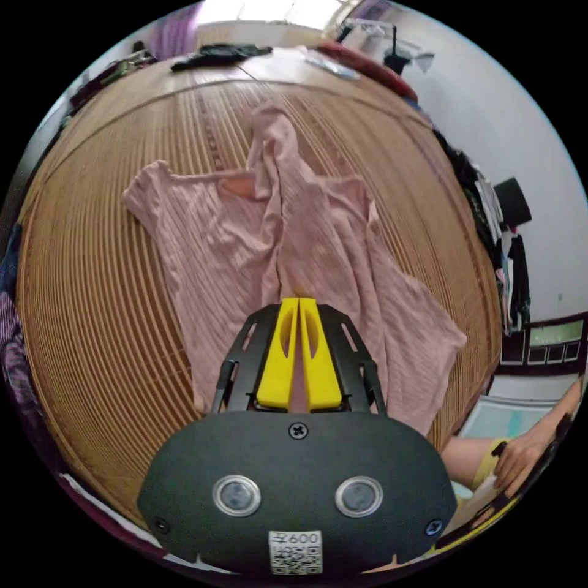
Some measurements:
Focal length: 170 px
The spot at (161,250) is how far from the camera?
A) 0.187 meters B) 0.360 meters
A) 0.187 meters
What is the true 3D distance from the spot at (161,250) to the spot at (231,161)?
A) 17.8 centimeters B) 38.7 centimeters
A) 17.8 centimeters
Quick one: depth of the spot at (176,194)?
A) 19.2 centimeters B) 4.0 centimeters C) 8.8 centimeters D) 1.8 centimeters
A) 19.2 centimeters
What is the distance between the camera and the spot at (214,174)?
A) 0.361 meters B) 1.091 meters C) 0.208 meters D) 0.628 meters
C) 0.208 meters
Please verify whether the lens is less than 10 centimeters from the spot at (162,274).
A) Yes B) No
B) No
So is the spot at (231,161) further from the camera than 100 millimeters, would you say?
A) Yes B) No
A) Yes
